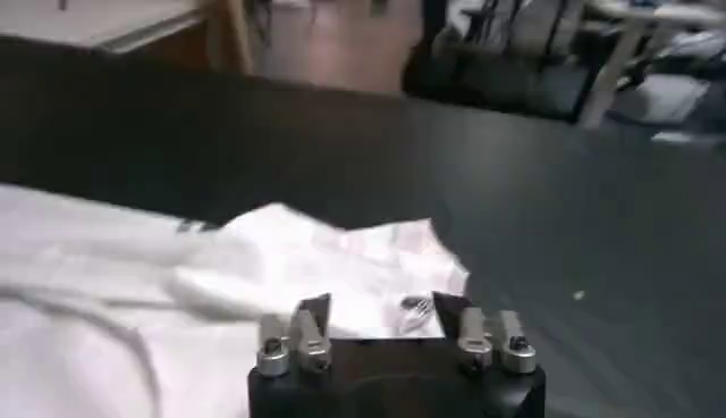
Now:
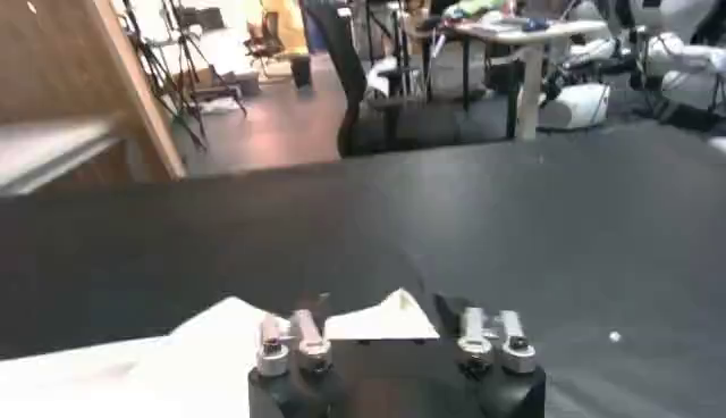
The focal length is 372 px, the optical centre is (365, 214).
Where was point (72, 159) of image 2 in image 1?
[162, 30]
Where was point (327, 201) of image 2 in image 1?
[388, 134]
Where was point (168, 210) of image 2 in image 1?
[253, 105]
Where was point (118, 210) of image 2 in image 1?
[211, 93]
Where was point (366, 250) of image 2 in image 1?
[413, 183]
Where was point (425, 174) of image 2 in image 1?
[479, 133]
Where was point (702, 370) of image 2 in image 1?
[628, 331]
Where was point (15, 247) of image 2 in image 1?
[130, 103]
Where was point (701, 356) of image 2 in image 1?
[633, 323]
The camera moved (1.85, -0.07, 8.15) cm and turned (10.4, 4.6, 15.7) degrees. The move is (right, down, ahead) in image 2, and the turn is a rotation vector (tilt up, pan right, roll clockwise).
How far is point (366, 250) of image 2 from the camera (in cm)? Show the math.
Same point in image 1: (413, 183)
Lens distortion: small
Corrected for the turn = (413, 183) rotated by (-10.4, -4.6, -15.7) degrees = (382, 242)
Shift in x = 382 − 366 = 16 px
Pixels from centre = 382 − 365 = 17 px
Depth = (focal length × move right − pixels from centre × move ahead) / shift = (372 × 1.85 − 17 × 8.15) / 16 = (688.2 − 138.55) / 16 = 549.65 / 16 = 34.4 cm
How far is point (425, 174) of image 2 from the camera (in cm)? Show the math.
Same point in image 1: (479, 133)
Lens distortion: small
Corrected for the turn = (479, 133) rotated by (-10.4, -4.6, -15.7) degrees = (429, 179)
Shift in y = 179 − 174 = 5 px, too small to triangulate
Depth ≈ 47.6 cm
